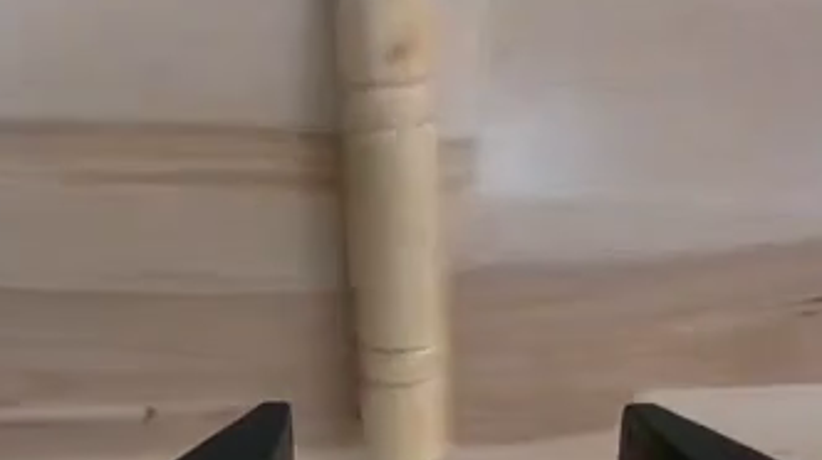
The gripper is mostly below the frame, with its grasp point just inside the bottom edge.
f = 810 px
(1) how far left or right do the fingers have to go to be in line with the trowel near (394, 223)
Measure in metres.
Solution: Left: 0.008 metres.
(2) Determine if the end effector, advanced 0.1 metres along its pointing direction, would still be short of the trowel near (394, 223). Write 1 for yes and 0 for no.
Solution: 0
